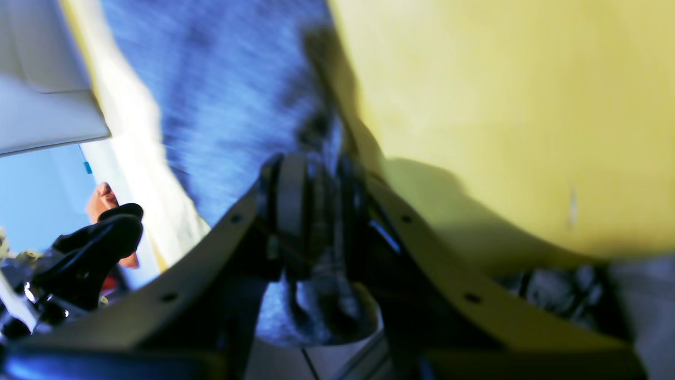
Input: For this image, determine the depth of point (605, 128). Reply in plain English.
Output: Seen from the camera, point (605, 128) lies at a depth of 3.2 in.
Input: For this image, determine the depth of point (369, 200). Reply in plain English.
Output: Seen from the camera, point (369, 200) lies at a depth of 3.7 in.
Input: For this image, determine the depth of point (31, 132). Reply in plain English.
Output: Seen from the camera, point (31, 132) lies at a depth of 22.8 in.
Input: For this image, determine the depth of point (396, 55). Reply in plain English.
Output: Seen from the camera, point (396, 55) lies at a depth of 4.6 in.
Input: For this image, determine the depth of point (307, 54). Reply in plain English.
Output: Seen from the camera, point (307, 54) lies at a depth of 4.7 in.
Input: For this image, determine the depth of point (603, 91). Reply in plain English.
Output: Seen from the camera, point (603, 91) lies at a depth of 3.1 in.
